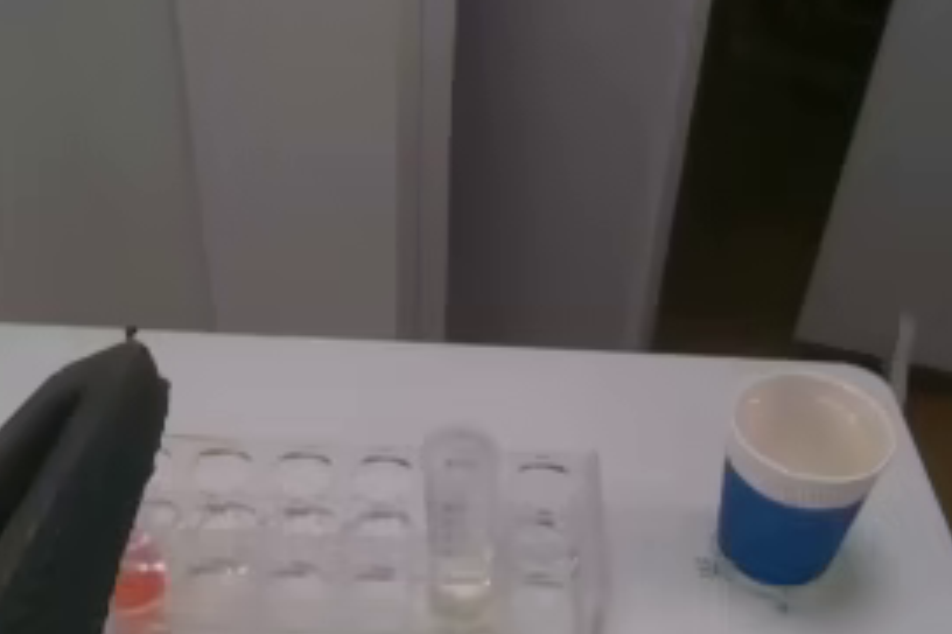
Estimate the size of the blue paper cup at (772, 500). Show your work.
Actual size ≈ 10.0 cm
Endpoints: (736, 565), (840, 383)
Size in pixels = √((840 - 736)² + (565 - 383)²) = 210 px
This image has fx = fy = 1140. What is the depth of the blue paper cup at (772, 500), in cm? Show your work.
Depth = focal length · actual size / size in pixels = 1140 · 10.0 / 210 = 54.3 cm
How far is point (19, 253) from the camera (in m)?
1.51
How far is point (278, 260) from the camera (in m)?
1.37
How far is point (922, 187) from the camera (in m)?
1.59
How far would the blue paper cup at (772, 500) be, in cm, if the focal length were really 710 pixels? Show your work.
Depth = focal length · actual size / size in pixels = 710 · 10.0 / 210 = 33.8 cm
